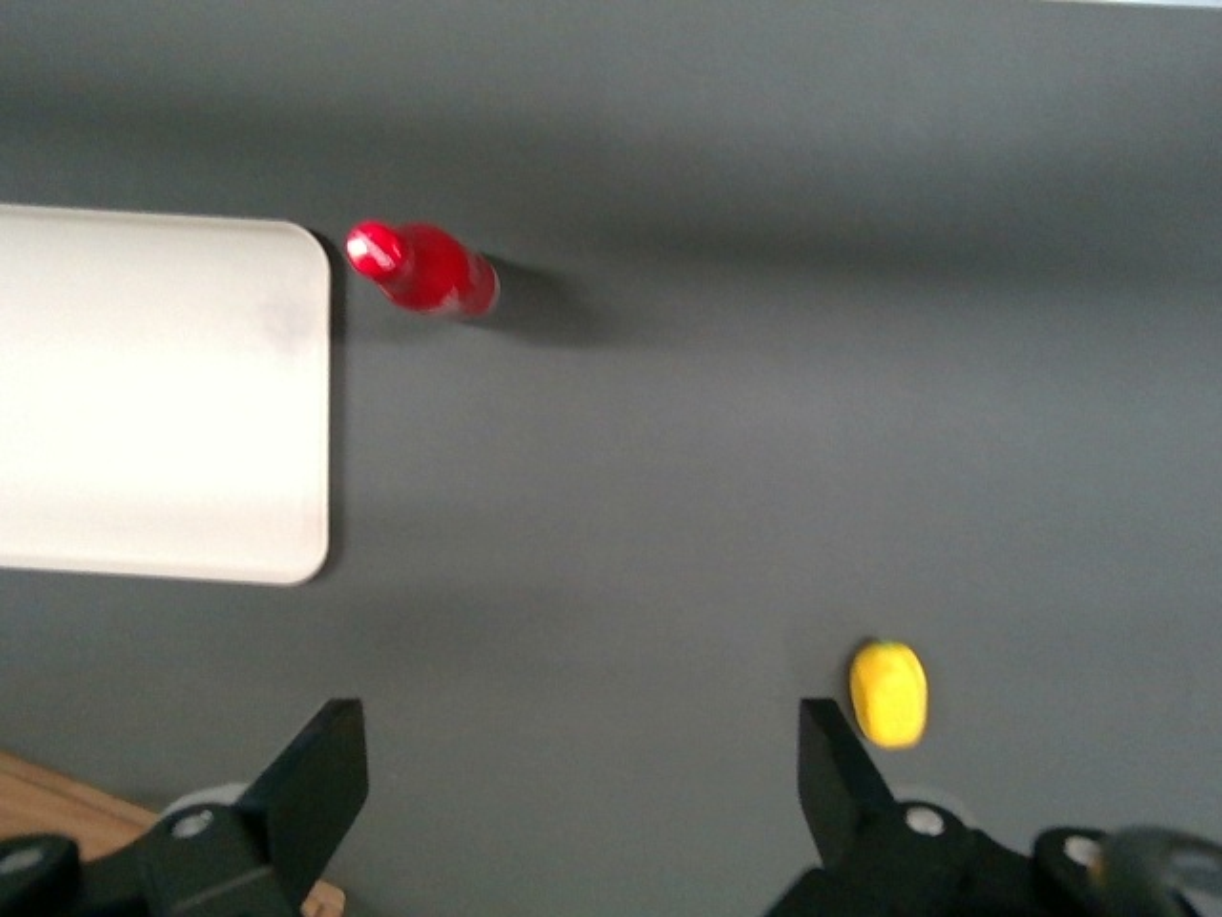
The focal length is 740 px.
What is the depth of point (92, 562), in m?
0.565
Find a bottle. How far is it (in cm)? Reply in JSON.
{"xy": [422, 266], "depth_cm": 39.2}
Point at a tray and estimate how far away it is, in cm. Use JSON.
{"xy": [153, 394], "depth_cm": 54.8}
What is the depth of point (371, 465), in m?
0.557
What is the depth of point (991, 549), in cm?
56.8
